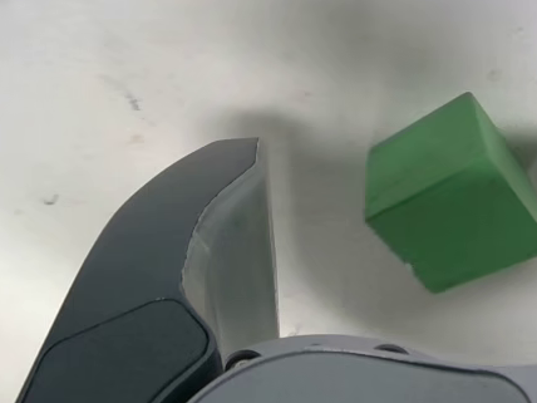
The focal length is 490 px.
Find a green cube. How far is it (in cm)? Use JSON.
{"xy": [456, 193], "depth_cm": 13.7}
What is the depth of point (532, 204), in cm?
15.1
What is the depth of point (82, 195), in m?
0.22
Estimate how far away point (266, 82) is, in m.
0.17
